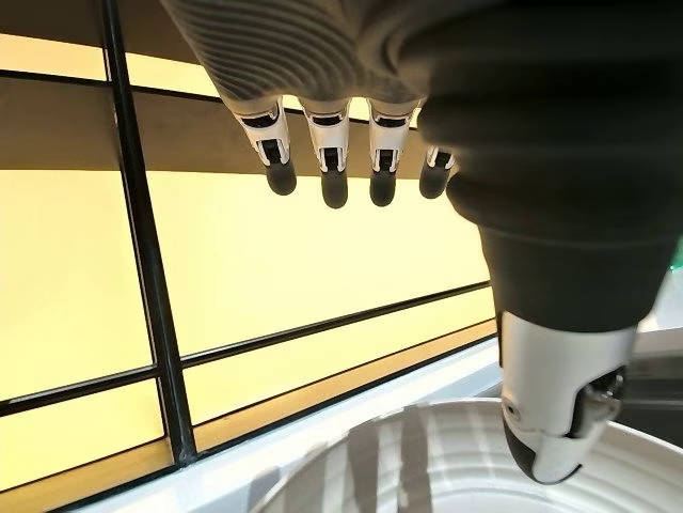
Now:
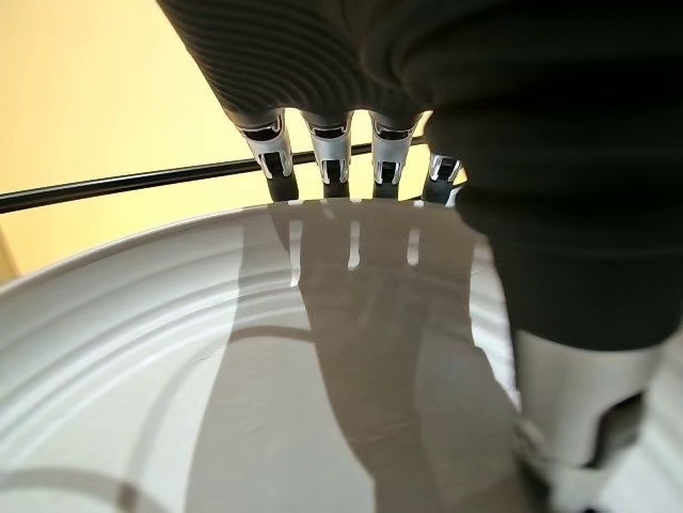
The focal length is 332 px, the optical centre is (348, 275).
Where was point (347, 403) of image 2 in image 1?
out of view
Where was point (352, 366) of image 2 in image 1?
out of view
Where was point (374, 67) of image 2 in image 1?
on the gripper
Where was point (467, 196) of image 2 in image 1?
on the gripper
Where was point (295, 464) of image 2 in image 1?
out of view
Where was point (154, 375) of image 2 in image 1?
out of view
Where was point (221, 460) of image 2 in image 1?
out of view
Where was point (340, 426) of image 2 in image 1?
out of view
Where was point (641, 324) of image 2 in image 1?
on the gripper
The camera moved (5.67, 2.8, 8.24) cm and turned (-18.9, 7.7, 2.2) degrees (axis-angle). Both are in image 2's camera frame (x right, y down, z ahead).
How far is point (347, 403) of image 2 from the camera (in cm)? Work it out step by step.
Same point in image 1: out of view, so can't triangulate
Estimated depth: about 9.8 cm
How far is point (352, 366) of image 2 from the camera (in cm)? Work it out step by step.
Same point in image 1: out of view, so can't triangulate
Estimated depth: about 10.6 cm
